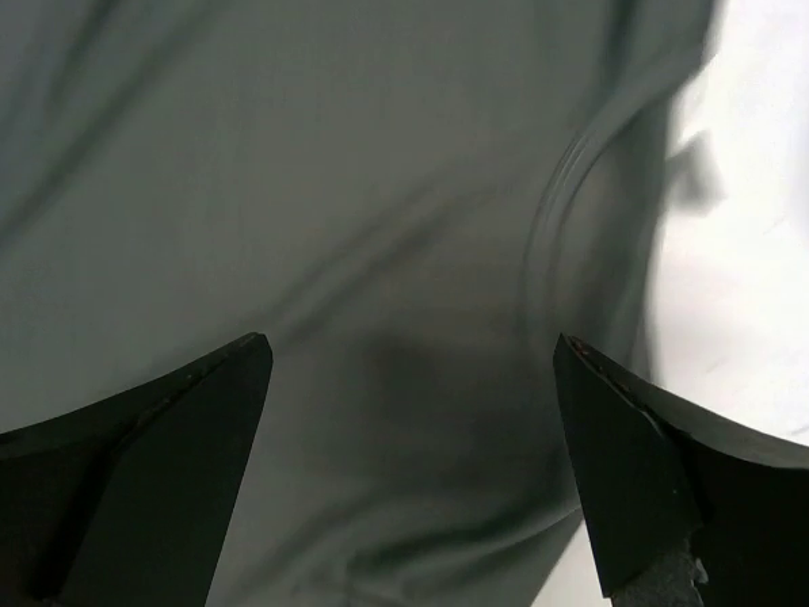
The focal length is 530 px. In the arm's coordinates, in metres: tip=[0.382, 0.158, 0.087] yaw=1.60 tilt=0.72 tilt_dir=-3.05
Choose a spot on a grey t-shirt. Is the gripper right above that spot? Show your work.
Grey t-shirt: pixel (300, 149)
Spot straight below the gripper: (428, 297)
Offset right in the image ≈ -0.052 m
Offset up in the image ≈ 0.061 m
Image right, in the arm's axes = (cos(yaw), sin(yaw)) = (cos(1.60), sin(1.60)) = (-0.029, 1.000)
Image up, in the arm's axes = (-sin(yaw), cos(yaw)) = (-1.000, -0.029)
Move = offset right · image right + offset up · image up = -0.052 · (-0.029, 1.000) + 0.061 · (-1.000, -0.029) = (-0.059, -0.054) m
New position = tip + move = (0.382, 0.158) + (-0.059, -0.054) = (0.323, 0.104) m
Distance to move = √((-0.059)² + (-0.054)²) = 0.080 m
Lined up (within 0.02 m)? 0.080 ≥ 0.02, so no
